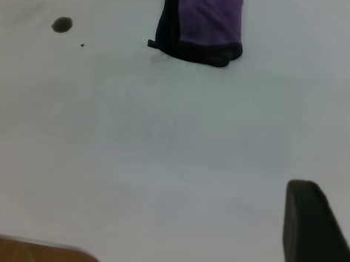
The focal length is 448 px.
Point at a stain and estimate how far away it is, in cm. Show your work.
Position in the image: (62, 24)
Endpoints: (52, 24), (72, 24)
Apparent size = 72 - 52 = 20 px
Real size ≈ 2.7 cm
Distance from the camera = focal length × real size / apparent size = 448 × 2.7 / 20 = 60.5 cm
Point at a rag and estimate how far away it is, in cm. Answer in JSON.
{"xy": [204, 22], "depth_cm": 58.5}
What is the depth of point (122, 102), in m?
0.537
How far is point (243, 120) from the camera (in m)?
0.525
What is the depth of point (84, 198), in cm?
47.7
